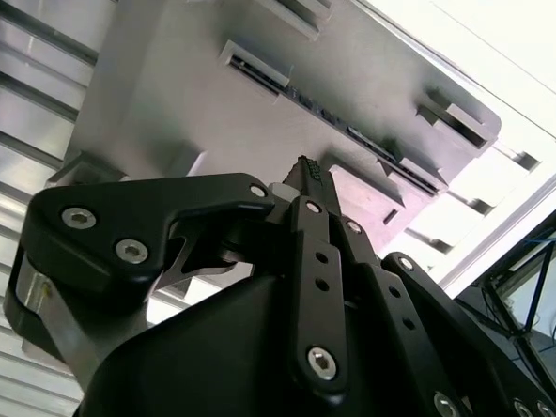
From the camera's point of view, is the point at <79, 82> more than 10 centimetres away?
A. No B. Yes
B. Yes

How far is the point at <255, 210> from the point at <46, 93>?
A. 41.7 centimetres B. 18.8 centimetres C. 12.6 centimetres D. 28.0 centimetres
B. 18.8 centimetres

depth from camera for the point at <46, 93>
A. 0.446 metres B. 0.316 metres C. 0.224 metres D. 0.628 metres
C. 0.224 metres

